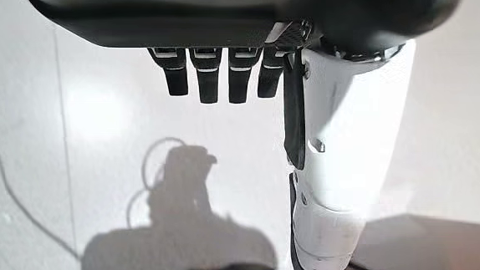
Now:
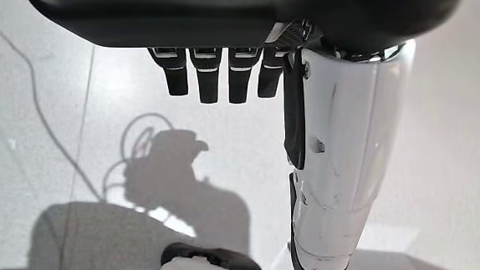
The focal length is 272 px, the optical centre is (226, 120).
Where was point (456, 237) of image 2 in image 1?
[451, 186]
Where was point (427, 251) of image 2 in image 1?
[428, 206]
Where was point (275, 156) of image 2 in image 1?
[262, 158]
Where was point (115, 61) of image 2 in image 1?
[86, 110]
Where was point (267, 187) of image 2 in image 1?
[262, 189]
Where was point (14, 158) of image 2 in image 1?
[11, 231]
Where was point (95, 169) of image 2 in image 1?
[92, 219]
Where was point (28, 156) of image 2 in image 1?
[24, 225]
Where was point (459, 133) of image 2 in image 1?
[428, 87]
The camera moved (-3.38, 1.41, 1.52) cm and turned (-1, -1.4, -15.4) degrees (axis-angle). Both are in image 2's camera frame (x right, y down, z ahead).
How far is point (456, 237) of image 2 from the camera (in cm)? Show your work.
In image 1: (451, 186)
Lens distortion: small
Corrected for the turn = (451, 186) rotated by (1, 1.4, 15.4) degrees = (435, 241)
Disparity in x = 435 - 456 = -21 px
Pixels from centre = 435 - 226 = 209 px
Depth = (focal length * move right - pixels from centre * move ahead) / disparity = (272 * (-3.38) - 209 * 1.52) / (-21) = (-919.36 - 317.68) / (-21) = -1237.04 / (-21) = 58.9 cm
